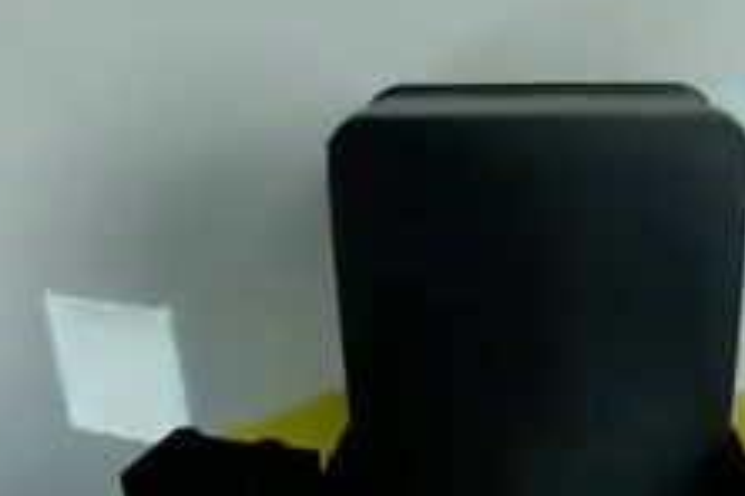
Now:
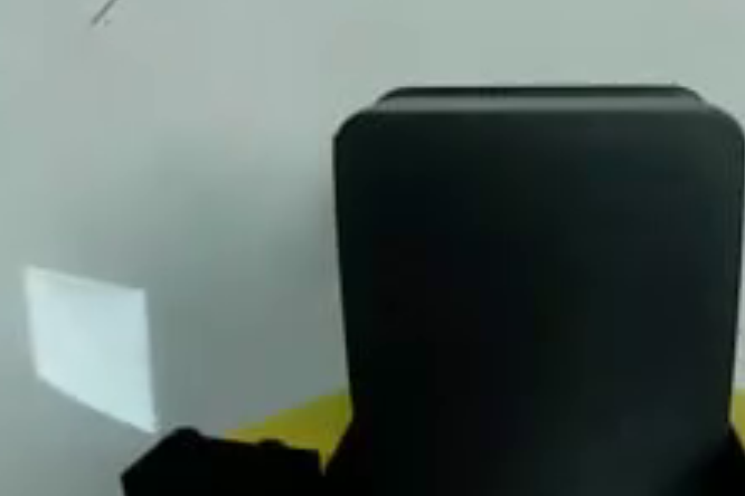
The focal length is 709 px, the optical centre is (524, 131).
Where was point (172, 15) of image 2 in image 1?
hidden
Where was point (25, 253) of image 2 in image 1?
out of view
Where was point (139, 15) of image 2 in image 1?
hidden
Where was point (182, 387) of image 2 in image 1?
out of view
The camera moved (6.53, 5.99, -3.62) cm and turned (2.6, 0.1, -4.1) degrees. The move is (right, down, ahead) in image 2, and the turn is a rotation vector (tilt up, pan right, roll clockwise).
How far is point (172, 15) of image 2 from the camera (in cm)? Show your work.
Match in image 1: hidden, so can't triangulate
Depth by eye: about 14.8 cm
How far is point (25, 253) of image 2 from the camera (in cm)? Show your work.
Match in image 1: out of view, so can't triangulate
Depth by eye: about 15.5 cm
